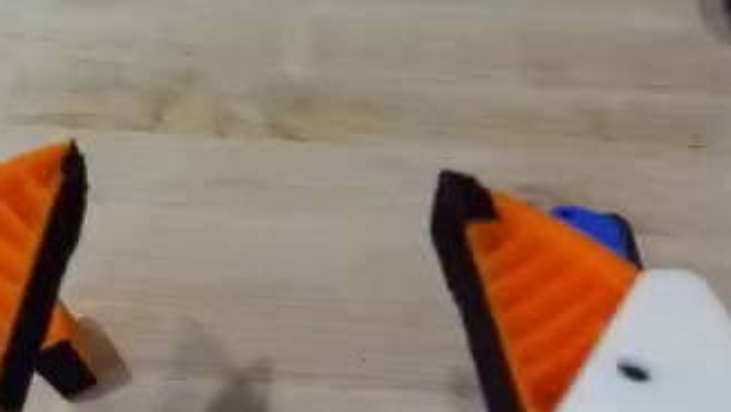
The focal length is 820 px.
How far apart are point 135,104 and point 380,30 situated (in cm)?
15.7

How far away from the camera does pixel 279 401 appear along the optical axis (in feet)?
1.342

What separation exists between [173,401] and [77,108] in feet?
0.593

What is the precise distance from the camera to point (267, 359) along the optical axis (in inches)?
16.40

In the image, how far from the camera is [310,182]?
1.509 feet

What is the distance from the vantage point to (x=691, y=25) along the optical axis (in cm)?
53.1

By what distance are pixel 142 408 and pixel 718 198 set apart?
12.90 inches

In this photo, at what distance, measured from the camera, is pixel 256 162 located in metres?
0.461

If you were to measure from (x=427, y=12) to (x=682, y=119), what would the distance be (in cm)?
16.0

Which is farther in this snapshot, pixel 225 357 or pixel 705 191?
pixel 705 191

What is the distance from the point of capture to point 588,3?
532 mm

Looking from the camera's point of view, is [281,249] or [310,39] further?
[310,39]

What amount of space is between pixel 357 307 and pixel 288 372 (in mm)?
49

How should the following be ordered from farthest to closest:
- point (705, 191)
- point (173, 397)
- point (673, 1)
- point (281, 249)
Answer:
point (673, 1) → point (705, 191) → point (281, 249) → point (173, 397)

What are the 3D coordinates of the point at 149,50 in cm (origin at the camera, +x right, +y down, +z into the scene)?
(-13.2, -9.5, 48.5)

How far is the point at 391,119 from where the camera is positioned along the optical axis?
1.582ft

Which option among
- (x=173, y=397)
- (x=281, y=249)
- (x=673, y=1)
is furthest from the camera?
(x=673, y=1)

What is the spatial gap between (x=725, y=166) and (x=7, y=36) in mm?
428

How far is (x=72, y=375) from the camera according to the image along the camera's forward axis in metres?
0.376

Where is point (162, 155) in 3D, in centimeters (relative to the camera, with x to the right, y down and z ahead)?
(-11.6, -2.8, 45.7)

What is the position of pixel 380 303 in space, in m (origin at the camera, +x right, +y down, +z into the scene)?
(0.006, 0.050, 0.435)

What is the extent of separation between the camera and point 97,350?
409 millimetres

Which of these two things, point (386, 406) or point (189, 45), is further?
point (189, 45)
